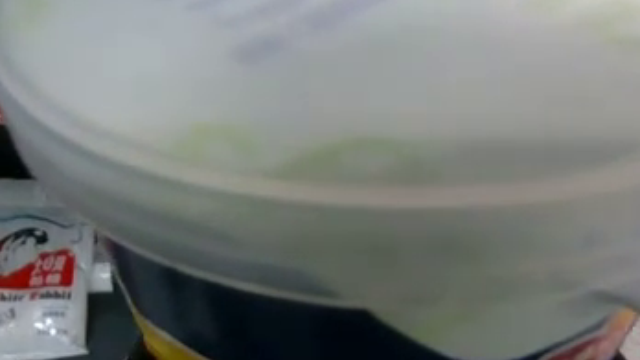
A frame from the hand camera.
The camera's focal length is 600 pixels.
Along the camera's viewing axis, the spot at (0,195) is 67 centimeters out.
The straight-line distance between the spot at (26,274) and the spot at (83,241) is 7 centimeters.
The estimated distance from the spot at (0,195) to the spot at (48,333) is 18 centimeters.
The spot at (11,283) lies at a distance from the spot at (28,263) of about 3 centimeters.
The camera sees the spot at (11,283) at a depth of 61 centimeters.
